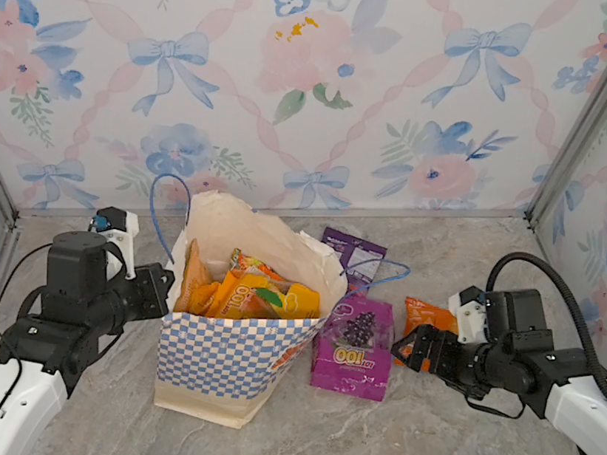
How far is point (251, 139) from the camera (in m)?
1.120
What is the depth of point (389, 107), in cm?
107.3
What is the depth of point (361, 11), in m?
0.931
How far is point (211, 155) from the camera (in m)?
1.160
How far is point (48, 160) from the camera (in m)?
1.160
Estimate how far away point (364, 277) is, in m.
1.101
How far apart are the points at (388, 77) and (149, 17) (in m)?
0.441
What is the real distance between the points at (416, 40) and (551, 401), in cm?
66.5
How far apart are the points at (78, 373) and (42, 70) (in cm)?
66.6
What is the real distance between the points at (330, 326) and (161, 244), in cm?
36.6
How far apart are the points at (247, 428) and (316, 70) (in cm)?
64.9
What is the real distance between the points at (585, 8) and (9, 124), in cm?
105.4
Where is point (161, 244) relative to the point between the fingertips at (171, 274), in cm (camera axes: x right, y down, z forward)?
-1.3, -4.3, -1.1
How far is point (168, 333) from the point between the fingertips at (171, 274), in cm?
8.7
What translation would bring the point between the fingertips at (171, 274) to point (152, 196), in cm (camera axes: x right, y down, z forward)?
-2.1, -10.5, -4.3
